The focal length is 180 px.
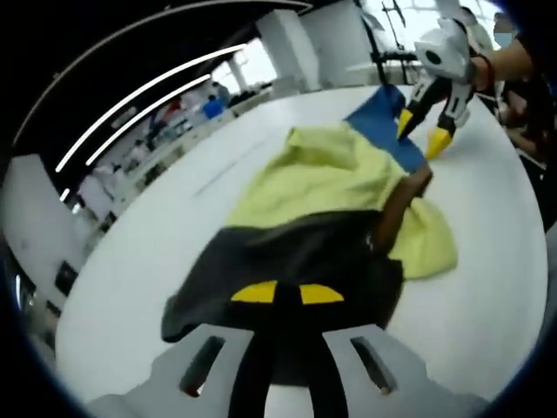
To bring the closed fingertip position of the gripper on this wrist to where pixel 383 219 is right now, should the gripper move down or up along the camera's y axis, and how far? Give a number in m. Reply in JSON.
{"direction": "up", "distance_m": 0.039}

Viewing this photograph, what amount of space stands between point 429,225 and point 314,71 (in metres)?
4.36

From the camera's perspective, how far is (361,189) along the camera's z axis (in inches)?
6.18

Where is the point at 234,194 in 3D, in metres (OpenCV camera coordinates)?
(-0.083, -0.017, 0.292)

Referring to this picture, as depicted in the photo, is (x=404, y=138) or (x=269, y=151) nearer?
(x=404, y=138)

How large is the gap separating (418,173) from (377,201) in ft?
0.23

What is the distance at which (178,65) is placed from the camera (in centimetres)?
320.5

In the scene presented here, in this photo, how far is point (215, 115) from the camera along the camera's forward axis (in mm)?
2176

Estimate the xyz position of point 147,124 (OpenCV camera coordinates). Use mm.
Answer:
(-4273, -2473, 4142)

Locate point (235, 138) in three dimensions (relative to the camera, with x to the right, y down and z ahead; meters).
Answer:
(-0.171, -0.225, 0.589)

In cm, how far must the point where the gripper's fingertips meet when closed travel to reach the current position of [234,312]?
5.2

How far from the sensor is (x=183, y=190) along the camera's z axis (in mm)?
424

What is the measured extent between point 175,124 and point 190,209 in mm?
5658

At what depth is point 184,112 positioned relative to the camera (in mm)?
4716

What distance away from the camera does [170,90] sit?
13.785ft

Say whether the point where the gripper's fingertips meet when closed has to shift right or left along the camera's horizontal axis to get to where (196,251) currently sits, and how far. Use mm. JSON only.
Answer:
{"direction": "left", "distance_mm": 117}

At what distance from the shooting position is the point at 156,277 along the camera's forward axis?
0.695ft

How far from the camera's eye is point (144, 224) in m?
0.39

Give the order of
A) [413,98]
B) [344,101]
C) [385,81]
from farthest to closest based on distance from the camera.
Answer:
[385,81]
[344,101]
[413,98]

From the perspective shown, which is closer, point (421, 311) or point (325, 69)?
point (421, 311)

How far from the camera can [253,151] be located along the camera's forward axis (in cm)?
40.9

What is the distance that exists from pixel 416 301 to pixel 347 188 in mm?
111

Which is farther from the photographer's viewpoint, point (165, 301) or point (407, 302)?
point (165, 301)

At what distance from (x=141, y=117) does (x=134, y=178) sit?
4.32 m

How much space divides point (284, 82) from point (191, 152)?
205.5 centimetres

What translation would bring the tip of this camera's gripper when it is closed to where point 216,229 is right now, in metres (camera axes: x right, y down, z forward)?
(-0.092, -0.017, 0.116)

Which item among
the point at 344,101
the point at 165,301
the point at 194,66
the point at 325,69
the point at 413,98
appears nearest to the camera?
the point at 165,301
